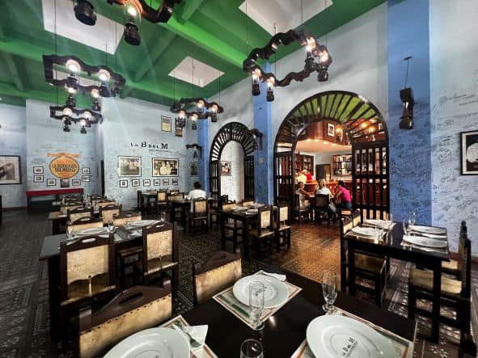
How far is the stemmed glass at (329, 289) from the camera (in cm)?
113.1
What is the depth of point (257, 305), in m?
0.965
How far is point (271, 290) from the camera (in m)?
1.283
